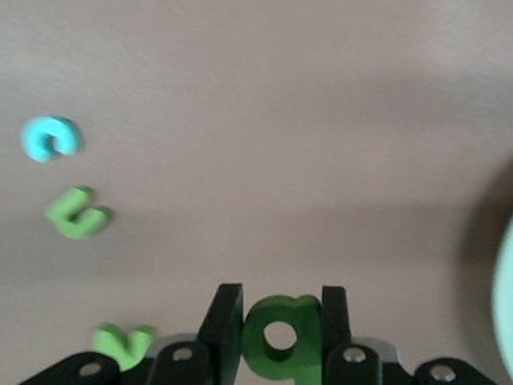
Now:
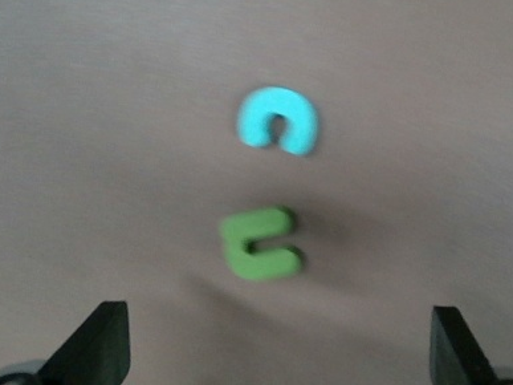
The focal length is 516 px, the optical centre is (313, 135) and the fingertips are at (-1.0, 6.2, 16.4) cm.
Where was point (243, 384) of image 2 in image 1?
[114, 299]
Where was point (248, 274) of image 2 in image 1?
[78, 234]
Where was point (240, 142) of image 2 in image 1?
[32, 160]
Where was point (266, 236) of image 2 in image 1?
[78, 208]
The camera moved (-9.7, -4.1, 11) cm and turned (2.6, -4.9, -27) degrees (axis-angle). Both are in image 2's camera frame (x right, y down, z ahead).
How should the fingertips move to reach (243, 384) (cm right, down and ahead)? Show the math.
In image 1: (114, 299)
Lens distortion: small
With the camera's turn undone = (114, 299) rotated by (-2.6, 4.9, 27) degrees = (104, 222)
Disparity in y = 222 − 384 = -162 px
Pixels from centre = 222 − 135 = 87 px
Depth = (focal length × move down − pixels from centre × move ahead) ÷ disparity = (516 × (-4.1) − 87 × 11) ÷ (-162) = (-2115.6 − 957) ÷ (-162) = -3072.6 ÷ (-162) = 19.0 cm
Right of the camera = (x − centre x) × depth ÷ focal length = (243 − 313) × 19.0 ÷ 516 = -2.6 cm
Down from the camera = (y − centre y) × depth ÷ focal length = (384 − 135) × 19.0 ÷ 516 = 9.2 cm
From the fingertips = (right, down, depth) − fingertips = (-2.6, 9.2, 19.0) − (-1.0, 6.2, 16.4) = (-1.6, 3.0, 2.6) cm
If I closed now, would that point be between the fingertips? no
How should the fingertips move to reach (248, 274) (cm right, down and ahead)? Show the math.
In image 1: (78, 234)
Lens distortion: small
With the camera's turn undone = (78, 234) rotated by (-2.6, 4.9, 27) degrees = (103, 149)
Disparity in x = 103 − 248 = -145 px
Pixels from centre = 103 − 313 = -210 px
Depth = (focal length × move right − pixels from centre × move ahead) ÷ disparity = (516 × (-9.7) − (-210) × 11) ÷ (-145) = (-5005.2 − (-2310)) ÷ (-145) = -2695.2 ÷ (-145) = 18.6 cm
Right of the camera = (x − centre x) × depth ÷ focal length = (248 − 313) × 18.6 ÷ 516 = -2.3 cm
Down from the camera = (y − centre y) × depth ÷ focal length = (274 − 135) × 18.6 ÷ 516 = 5.0 cm
From the fingertips = (right, down, depth) − fingertips = (-2.3, 5.0, 18.6) − (-1.0, 6.2, 16.4) = (-1.3, -1.2, 2.2) cm
If I closed now, would that point be between the fingertips? no
